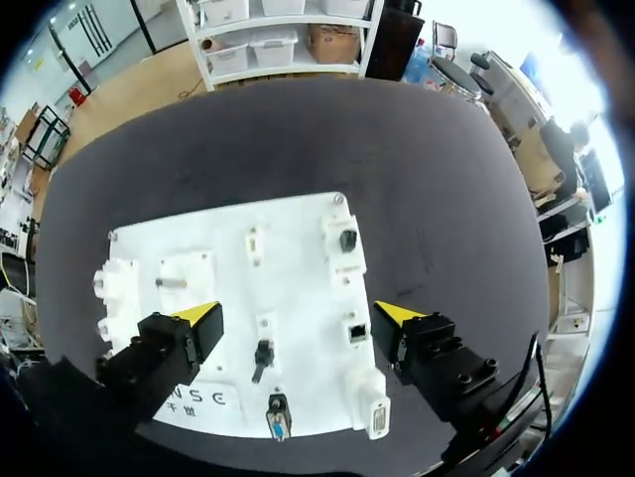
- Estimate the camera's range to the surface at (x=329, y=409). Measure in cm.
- Roughly 15.1 centimetres.
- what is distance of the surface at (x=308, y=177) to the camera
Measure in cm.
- Roughly 22.0 centimetres.
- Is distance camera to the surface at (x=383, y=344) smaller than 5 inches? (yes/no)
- Yes.
